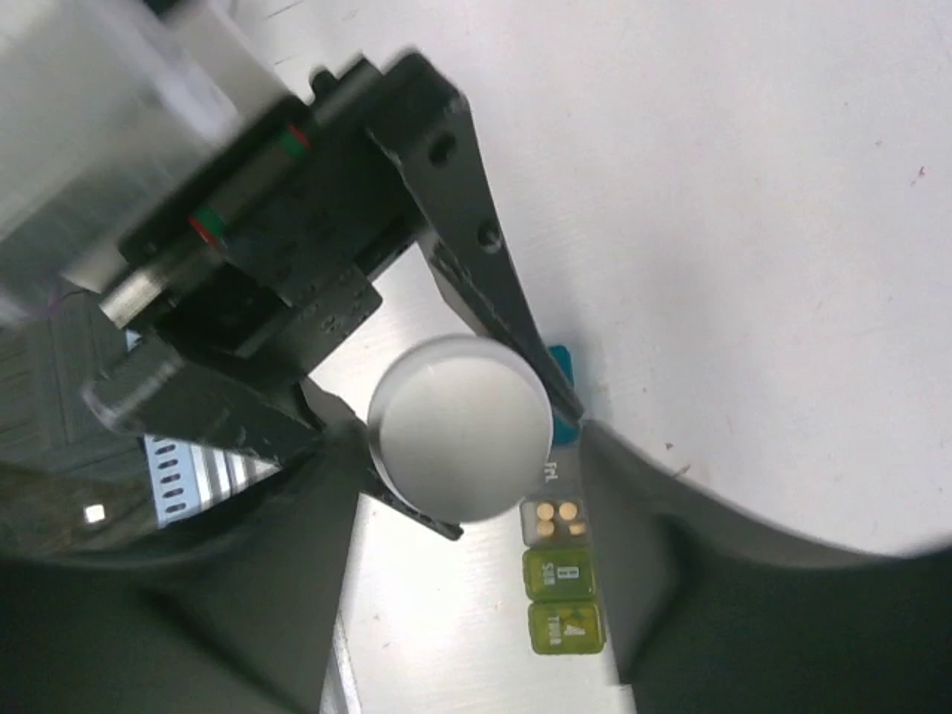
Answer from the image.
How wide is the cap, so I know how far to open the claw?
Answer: Probably around 4.2 cm.
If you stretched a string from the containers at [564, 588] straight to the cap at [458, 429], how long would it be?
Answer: It's about 22.7 cm.
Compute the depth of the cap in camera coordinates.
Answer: Estimated at 13.1 cm.
